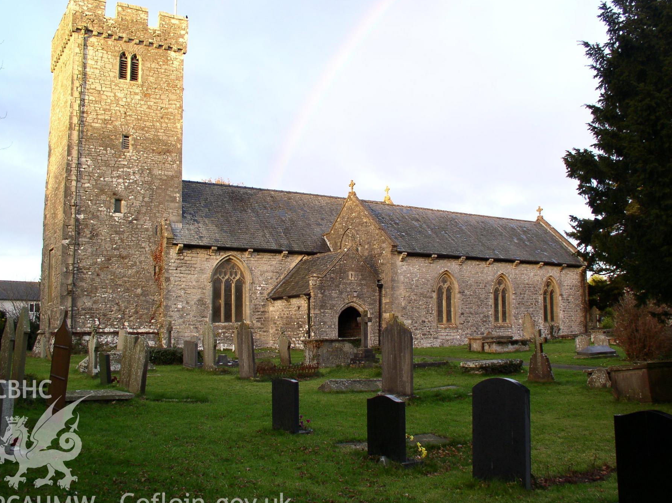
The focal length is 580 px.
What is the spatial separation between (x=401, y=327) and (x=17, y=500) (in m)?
8.72

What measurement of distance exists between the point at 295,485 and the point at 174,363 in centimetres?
1546

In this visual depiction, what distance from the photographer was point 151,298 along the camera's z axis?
25.8m

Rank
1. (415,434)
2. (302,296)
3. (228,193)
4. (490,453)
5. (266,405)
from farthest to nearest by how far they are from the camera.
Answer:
(228,193)
(302,296)
(266,405)
(415,434)
(490,453)

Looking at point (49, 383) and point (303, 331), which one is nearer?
point (49, 383)

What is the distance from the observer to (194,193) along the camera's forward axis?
29212 mm

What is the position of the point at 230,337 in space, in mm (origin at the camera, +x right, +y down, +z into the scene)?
(-4836, 3917, 26771)

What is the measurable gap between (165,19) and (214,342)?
1720 cm

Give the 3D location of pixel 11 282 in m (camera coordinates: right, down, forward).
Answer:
(-40.86, 3.96, 74.03)

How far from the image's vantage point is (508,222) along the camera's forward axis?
35.9 m

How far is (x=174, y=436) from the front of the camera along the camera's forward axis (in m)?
8.36

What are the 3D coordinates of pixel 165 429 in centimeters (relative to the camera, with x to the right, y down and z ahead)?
(-258, 269, 885)

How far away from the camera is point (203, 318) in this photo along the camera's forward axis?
26086 millimetres

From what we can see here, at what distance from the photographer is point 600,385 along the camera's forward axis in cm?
1300

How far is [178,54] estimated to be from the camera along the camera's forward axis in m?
27.9

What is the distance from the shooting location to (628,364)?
17.3m

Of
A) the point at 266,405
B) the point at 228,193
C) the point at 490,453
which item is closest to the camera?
the point at 490,453

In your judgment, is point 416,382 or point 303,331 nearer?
point 416,382

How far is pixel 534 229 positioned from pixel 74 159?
26.1 meters

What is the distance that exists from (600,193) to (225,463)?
8.77 m

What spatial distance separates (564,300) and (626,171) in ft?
79.4

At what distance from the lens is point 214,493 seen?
228 inches
